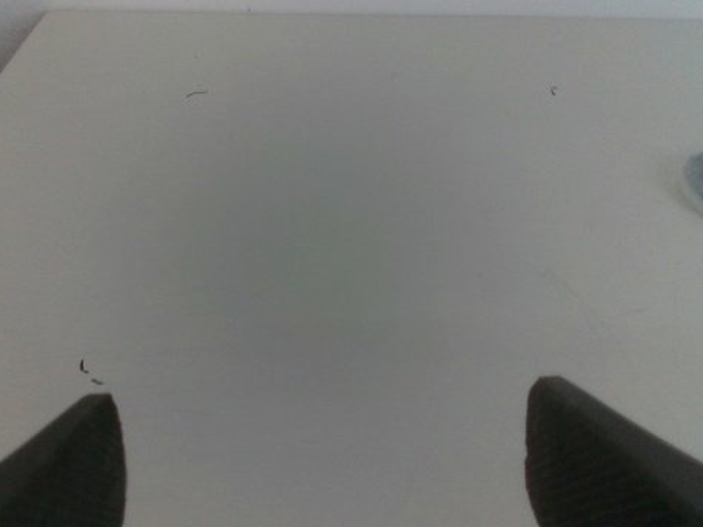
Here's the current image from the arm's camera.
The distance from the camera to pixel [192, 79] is 18.2 inches.
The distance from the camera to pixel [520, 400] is 10.3 inches.
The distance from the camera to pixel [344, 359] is 10.7 inches.
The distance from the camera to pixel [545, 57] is 20.3 inches.
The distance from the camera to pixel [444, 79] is 18.8 inches.
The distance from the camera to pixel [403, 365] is 10.7 inches.
